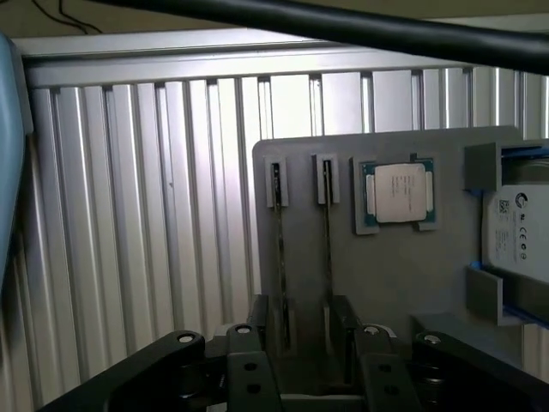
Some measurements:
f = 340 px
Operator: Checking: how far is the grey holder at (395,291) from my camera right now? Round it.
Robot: 26cm
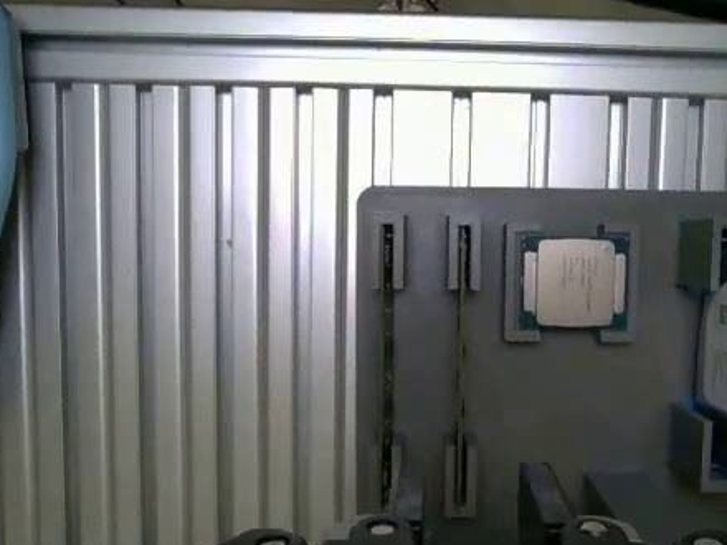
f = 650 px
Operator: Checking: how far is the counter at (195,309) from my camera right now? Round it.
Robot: 34cm
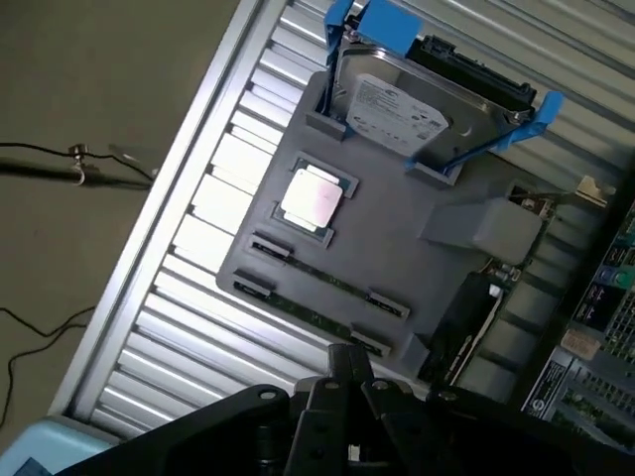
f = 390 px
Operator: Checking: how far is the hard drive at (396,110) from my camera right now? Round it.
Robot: 24cm
